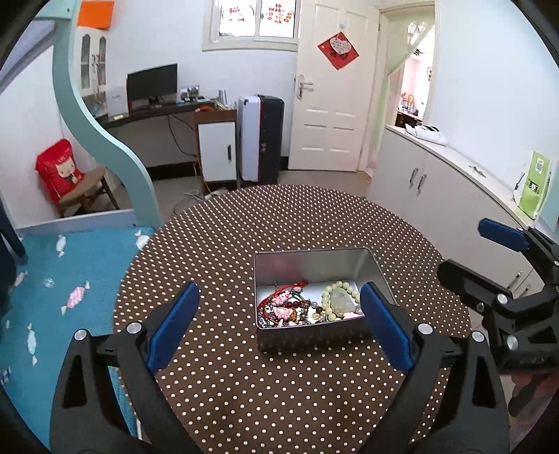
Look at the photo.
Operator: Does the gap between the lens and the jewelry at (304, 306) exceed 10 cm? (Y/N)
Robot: Y
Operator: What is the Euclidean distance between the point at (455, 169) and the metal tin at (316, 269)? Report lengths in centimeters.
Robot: approximately 90.3 cm
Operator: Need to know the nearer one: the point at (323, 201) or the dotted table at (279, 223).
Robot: the dotted table at (279, 223)
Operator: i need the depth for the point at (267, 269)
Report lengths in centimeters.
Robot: approximately 25.2 cm
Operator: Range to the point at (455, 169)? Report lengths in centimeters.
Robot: approximately 69.5 cm
